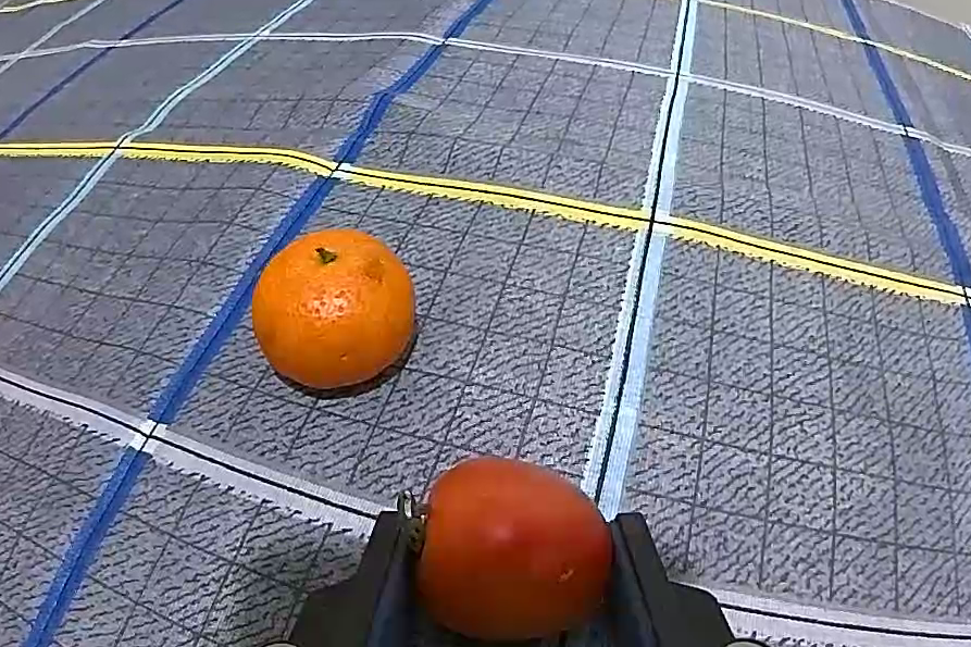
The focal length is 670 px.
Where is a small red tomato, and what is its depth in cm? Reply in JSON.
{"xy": [515, 547], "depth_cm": 10.0}
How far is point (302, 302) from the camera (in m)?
0.137
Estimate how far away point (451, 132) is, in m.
0.225
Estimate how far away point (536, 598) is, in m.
0.101
